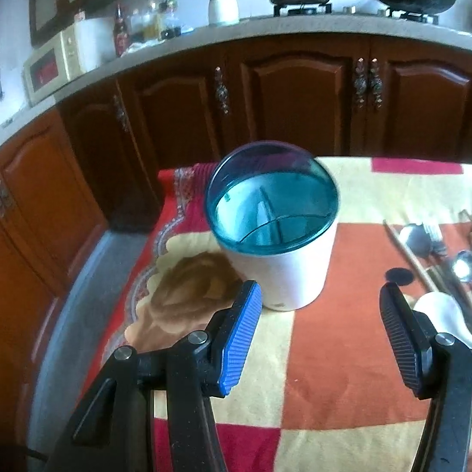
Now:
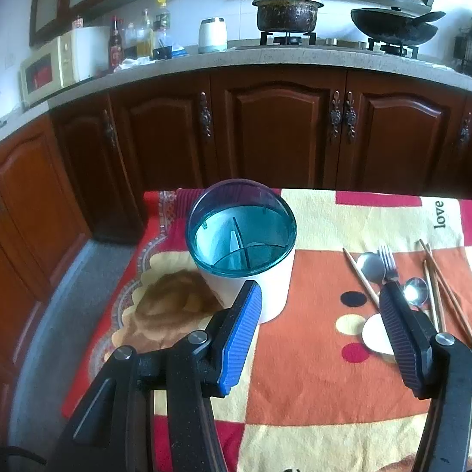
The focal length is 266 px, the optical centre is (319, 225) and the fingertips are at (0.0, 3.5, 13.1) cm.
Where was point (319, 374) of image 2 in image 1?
[366, 366]
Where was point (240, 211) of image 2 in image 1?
[268, 178]
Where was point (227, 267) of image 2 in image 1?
[255, 244]
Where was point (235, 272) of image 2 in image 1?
[265, 249]
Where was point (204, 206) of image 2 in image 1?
[225, 175]
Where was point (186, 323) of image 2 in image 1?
[208, 312]
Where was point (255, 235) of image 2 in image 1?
[287, 205]
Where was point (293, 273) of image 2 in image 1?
[329, 250]
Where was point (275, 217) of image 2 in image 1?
[310, 183]
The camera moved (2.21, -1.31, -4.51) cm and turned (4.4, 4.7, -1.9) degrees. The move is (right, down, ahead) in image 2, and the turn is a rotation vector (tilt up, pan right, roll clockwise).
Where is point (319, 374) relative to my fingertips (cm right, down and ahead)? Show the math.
In image 1: (366, 366)
Lens distortion: too large to triangulate
Depth by eye: about 26.8 cm
Right of the camera: about 0.0 cm
Down from the camera: about 17.0 cm
From the fingertips = (right, down, depth) - fingertips = (0.0, 17.0, 26.8) - (0.0, 3.5, 13.1) = (0.0, 13.5, 13.7) cm
Between the fingers? no
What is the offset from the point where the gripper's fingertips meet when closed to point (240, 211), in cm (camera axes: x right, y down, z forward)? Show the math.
In image 1: (268, 178)
Lens distortion: small
Without the rotation = (268, 178) rotated by (-4.4, -4.7, 1.9) degrees = (247, 196)
Parallax in y = 196 - 211 = -15 px
Pixels from centre = 196 - 225 = -29 px
Depth = (focal length * move down - pixels from centre * move ahead) / parallax = (266 * (-1.31) - (-29) * (-4.51)) / (-15) = (-348.46 - 130.79) / (-15) = -479.25 / (-15) = 31.9 cm
Right of the camera: about -9.7 cm
Down from the camera: about -1.8 cm
From the fingertips = (right, down, depth) - fingertips = (-9.7, -1.8, 31.9) - (0.0, 3.5, 13.1) = (-9.7, -5.3, 18.8) cm
Between the fingers? no
